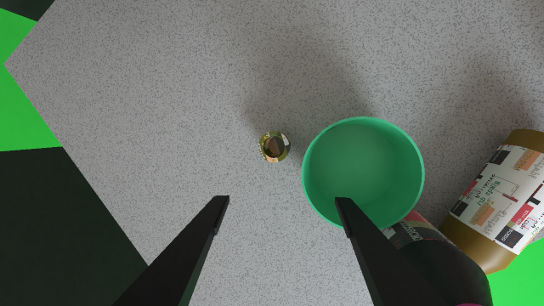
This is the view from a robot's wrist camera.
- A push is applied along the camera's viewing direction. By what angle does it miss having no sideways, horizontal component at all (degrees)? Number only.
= 12
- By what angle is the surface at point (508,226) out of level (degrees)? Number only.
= 13
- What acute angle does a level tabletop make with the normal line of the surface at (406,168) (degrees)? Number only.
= 4
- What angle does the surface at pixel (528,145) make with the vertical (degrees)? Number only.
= 30
